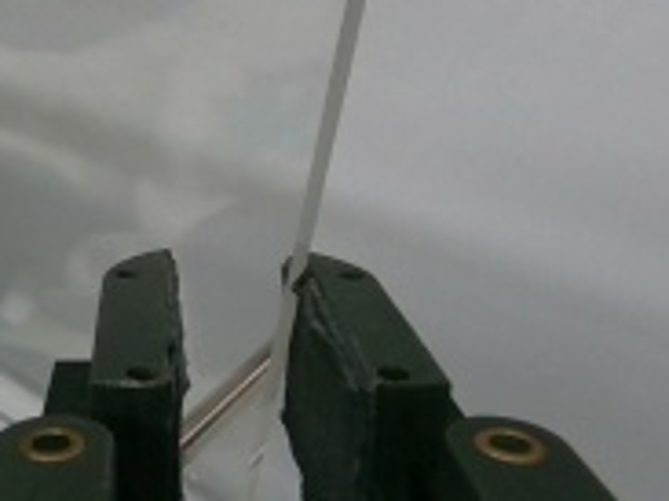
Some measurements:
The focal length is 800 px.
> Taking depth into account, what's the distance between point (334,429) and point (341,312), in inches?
0.5
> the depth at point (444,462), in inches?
3.0
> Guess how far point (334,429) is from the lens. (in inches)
3.4
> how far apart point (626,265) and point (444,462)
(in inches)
4.4
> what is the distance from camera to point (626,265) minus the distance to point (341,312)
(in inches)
3.3
